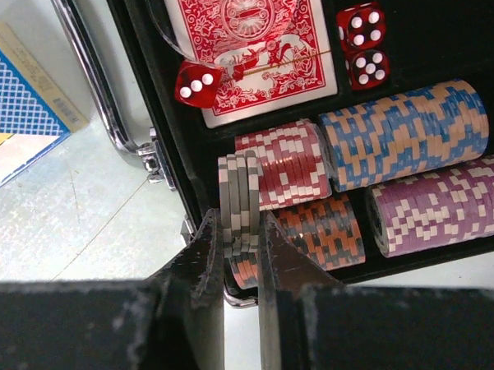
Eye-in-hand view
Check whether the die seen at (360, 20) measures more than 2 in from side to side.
no
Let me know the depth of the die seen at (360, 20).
15.2 cm
